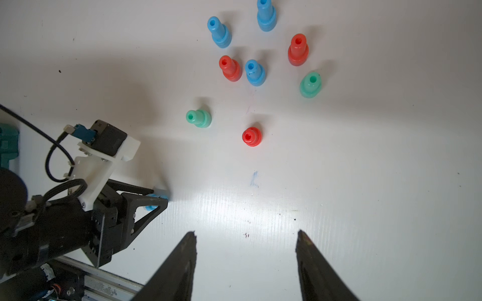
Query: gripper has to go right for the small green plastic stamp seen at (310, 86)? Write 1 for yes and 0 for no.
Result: 1
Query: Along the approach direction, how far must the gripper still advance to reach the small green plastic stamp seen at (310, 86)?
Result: Approx. 14.5 centimetres
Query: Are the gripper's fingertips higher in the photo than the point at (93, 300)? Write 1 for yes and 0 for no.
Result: 1
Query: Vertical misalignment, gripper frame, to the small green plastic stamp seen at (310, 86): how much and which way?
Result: Up: 5.9 centimetres
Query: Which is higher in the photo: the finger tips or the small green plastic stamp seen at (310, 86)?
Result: The small green plastic stamp seen at (310, 86)
